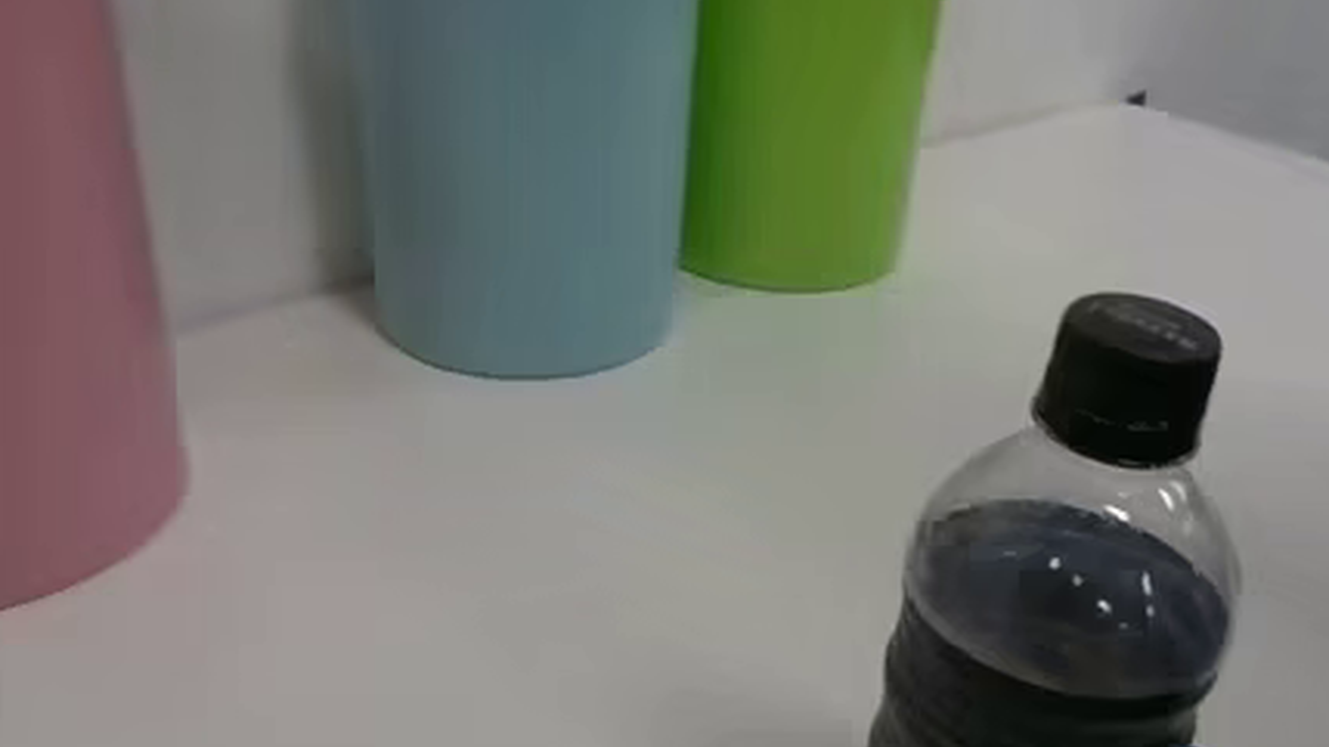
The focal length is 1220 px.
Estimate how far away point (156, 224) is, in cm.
55.9
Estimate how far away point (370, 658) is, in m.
0.403
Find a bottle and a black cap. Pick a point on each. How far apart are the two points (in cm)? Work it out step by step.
Bottle: pixel (1045, 655), depth ≈ 23.6 cm
Black cap: pixel (1122, 379), depth ≈ 22.0 cm
Offset across the image ≈ 5.3 cm
Depth offset = 23.6 - 22.0 = 1.6 cm
Total distance = √(offset across the image² + depth offset²) = √(5.3² + 1.6²) = 5.5 cm
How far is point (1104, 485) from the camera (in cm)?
23.3
